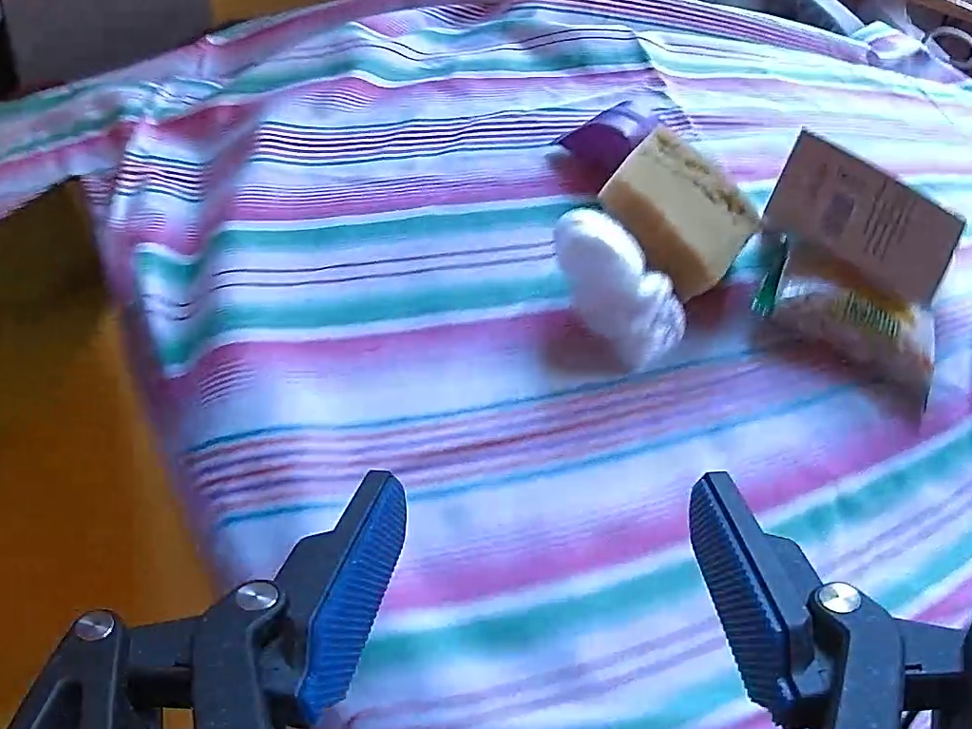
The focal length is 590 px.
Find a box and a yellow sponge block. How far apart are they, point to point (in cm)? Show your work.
Box: at (830, 200), depth ≈ 25.0 cm
Yellow sponge block: at (682, 208), depth ≈ 24.4 cm
Gap across the image ≈ 7.7 cm
Depth gap = 25.0 - 24.4 = 0.6 cm
Straight-line distance = sqrt(gap across the image^2 + depth gap^2) = sqrt(7.7^2 + 0.6^2) = 7.7 cm
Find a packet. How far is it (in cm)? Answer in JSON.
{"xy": [814, 294], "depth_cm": 25.0}
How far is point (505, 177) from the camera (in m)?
0.29
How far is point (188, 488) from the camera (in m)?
0.18
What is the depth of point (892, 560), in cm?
19.9
